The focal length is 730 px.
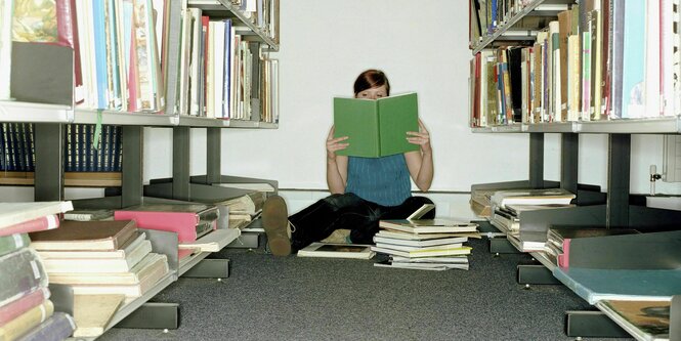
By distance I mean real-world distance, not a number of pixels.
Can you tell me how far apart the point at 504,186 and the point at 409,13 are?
111cm

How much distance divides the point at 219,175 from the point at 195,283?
1.47m

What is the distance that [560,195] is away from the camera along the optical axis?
2650mm

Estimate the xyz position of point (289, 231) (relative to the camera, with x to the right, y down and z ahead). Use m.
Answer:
(-0.22, 0.27, 3.14)

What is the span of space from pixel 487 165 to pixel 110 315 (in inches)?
115

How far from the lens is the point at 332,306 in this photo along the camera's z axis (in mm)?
2207

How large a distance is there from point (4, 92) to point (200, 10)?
4.47ft

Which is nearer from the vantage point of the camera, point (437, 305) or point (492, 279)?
point (437, 305)

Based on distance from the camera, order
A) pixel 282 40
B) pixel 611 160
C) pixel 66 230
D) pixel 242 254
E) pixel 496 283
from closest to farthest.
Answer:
pixel 66 230
pixel 611 160
pixel 496 283
pixel 242 254
pixel 282 40

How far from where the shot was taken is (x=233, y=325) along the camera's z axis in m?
1.99

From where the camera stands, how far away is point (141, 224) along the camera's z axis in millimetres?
2158

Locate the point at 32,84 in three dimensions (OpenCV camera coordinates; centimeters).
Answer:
(-53, -15, 125)

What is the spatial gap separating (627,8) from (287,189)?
2.81m

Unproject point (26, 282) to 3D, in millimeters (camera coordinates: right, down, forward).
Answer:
(-526, 187, 1214)

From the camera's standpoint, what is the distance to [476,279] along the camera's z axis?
2674 mm

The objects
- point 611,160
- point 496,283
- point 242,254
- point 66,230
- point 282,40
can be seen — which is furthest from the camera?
point 282,40

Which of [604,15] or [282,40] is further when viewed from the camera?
[282,40]

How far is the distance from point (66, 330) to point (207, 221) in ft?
3.66

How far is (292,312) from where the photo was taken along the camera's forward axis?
2.13 metres

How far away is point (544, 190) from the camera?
284 cm

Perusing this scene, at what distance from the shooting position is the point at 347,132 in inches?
128

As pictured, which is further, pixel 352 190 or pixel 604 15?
pixel 352 190

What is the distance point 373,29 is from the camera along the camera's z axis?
13.4 ft
